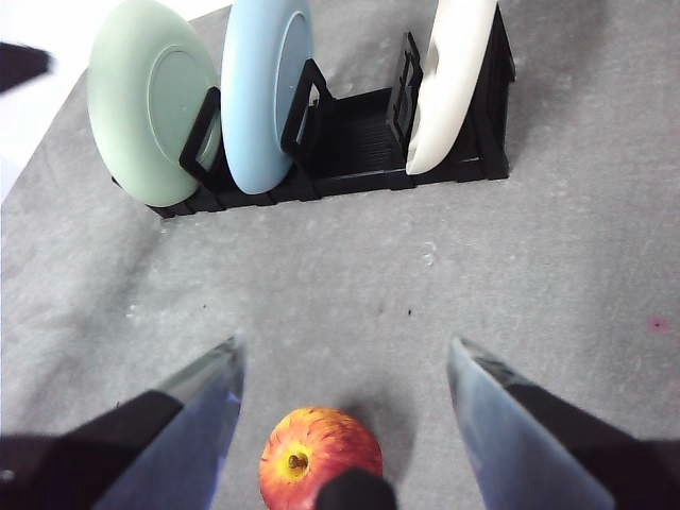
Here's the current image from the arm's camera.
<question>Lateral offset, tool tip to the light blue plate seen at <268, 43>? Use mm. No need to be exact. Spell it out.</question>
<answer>Fifty-seven millimetres left.</answer>
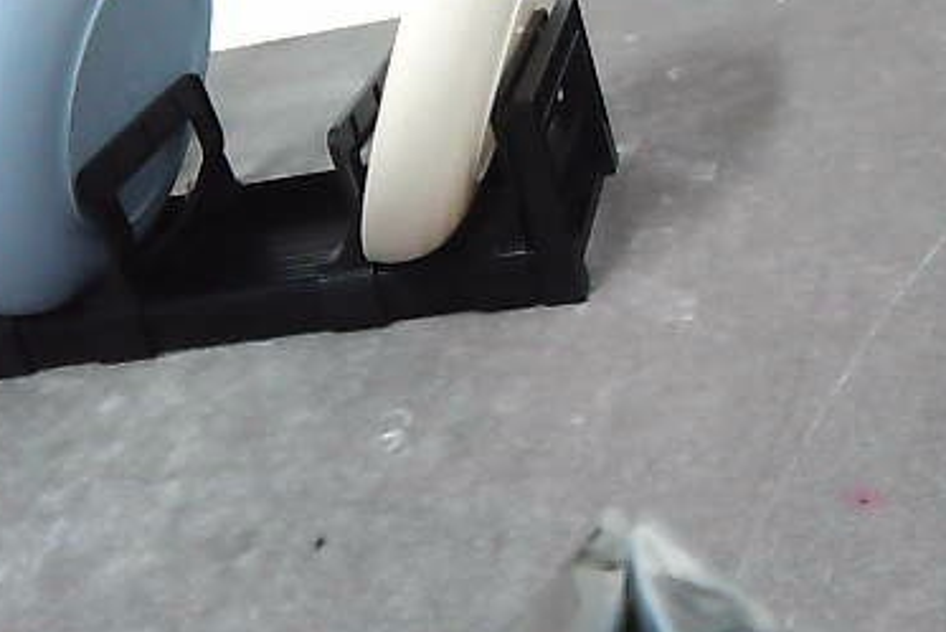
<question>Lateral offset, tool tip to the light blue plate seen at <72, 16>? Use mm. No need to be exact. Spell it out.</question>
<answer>One hundred eighty-seven millimetres left.</answer>
